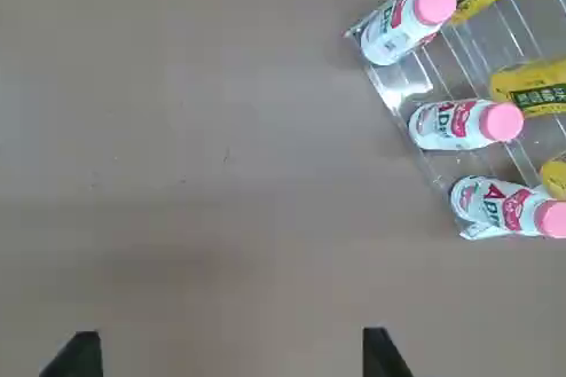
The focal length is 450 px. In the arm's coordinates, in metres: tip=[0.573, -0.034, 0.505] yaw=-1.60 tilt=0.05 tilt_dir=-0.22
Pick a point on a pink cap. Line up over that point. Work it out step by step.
Pink cap: pixel (435, 4)
Spot straight below the gripper: (252, 191)
Offset right in the image ≈ 0.190 m
Offset up in the image ≈ 0.208 m
Image right, in the arm's axes = (cos(yaw), sin(yaw)) = (cos(-1.60), sin(-1.60)) = (-0.029, -1.000)
Image up, in the arm's axes = (-sin(yaw), cos(yaw)) = (1.000, -0.029)
Move = offset right × image right + offset up × image up = 0.190 × (-0.029, -1.000) + 0.208 × (1.000, -0.029) = (0.202, -0.196) m
Target = tip + move = (0.573, -0.034) + (0.202, -0.196) = (0.775, -0.230) m
Distance to move = √(0.202² + (-0.196)²) = 0.281 m
Lined up already (within 0.02 m)? 0.281 ≥ 0.02, so no
